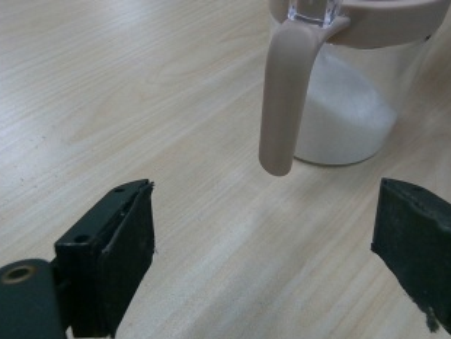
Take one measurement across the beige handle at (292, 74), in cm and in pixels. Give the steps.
Actual size ≈ 6.2 cm
Edge pixels: (259, 158), (312, 25)
Size in pixels = sqrt((312 - 259)^2 + (158 - 25)^2) = 143 px
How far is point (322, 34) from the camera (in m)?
0.114
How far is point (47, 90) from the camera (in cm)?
24.6
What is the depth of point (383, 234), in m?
0.092
